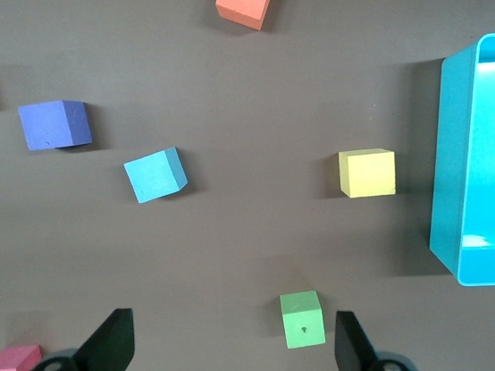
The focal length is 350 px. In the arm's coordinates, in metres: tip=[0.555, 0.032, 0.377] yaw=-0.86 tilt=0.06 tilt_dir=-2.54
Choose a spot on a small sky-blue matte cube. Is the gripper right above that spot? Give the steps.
Small sky-blue matte cube: pixel (155, 175)
Where the gripper would land: (252, 187)
Gap right in the picture ≈ -0.130 m
Gap up in the picture ≈ 0.028 m
Picture right, in the arm's axes = (cos(yaw), sin(yaw)) = (cos(-0.86), sin(-0.86)) = (0.652, -0.758)
Picture up, in the arm's axes = (-sin(yaw), cos(yaw)) = (0.758, 0.652)
Move = gap right * picture right + gap up * picture up = -0.130 * (0.652, -0.758) + 0.028 * (0.758, 0.652) = (-0.064, 0.117) m
Goal = tip + move = (0.555, 0.032) + (-0.064, 0.117) = (0.491, 0.149) m
Distance to move = sqrt((-0.064)^2 + 0.117^2) = 0.133 m
Lined up (within 0.02 m)? 0.133 >= 0.02, so no
